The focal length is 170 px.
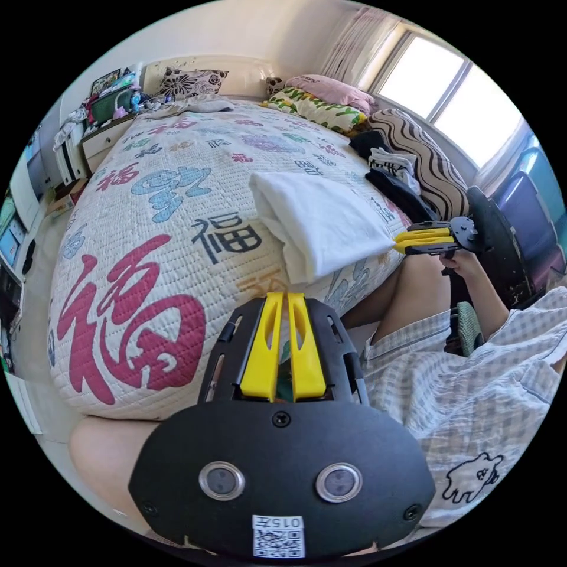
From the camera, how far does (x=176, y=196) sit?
22.4cm

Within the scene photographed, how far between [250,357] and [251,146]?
1.722 ft

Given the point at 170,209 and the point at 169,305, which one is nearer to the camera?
the point at 169,305

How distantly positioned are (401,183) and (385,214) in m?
0.28

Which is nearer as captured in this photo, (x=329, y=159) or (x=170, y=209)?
(x=170, y=209)

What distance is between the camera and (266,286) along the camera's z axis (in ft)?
0.62

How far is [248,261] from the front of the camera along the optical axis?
0.19 m

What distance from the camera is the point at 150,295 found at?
13.6cm

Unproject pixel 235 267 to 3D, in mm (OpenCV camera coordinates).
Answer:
(-58, -26, 185)

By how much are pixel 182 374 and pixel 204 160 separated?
414 mm

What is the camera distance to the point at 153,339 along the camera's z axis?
12.3 centimetres

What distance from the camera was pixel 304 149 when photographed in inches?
17.43

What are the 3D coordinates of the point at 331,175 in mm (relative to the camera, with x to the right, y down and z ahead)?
(130, -326, 396)

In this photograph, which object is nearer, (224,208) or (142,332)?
(142,332)

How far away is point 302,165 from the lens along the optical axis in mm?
375

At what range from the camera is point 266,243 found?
0.21 m

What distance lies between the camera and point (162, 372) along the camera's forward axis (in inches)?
4.70

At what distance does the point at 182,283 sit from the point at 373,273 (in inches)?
13.08

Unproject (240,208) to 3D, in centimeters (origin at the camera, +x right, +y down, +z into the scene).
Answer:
(-7.4, -12.9, 24.1)

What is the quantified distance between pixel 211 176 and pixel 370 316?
0.63 m

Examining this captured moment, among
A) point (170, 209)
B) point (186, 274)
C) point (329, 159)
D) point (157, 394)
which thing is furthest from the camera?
point (329, 159)

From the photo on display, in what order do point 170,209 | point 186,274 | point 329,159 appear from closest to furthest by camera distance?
point 186,274 < point 170,209 < point 329,159

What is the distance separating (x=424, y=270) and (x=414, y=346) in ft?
0.68
